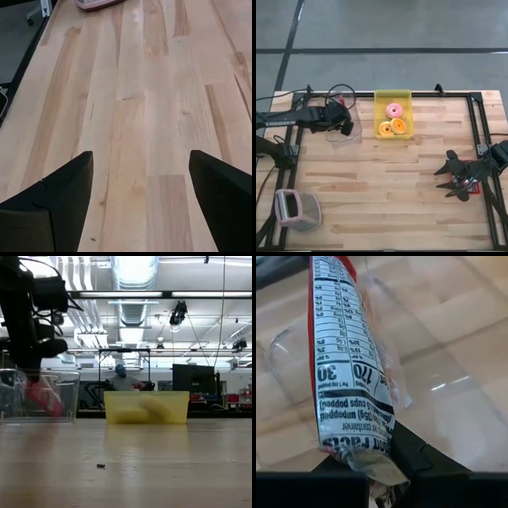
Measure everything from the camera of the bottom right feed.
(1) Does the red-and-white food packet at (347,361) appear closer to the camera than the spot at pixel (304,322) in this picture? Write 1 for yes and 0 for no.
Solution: 1
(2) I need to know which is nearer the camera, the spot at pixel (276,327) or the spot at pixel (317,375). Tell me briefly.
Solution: the spot at pixel (317,375)
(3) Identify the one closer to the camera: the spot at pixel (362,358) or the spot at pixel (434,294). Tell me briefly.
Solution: The spot at pixel (362,358), it seems.
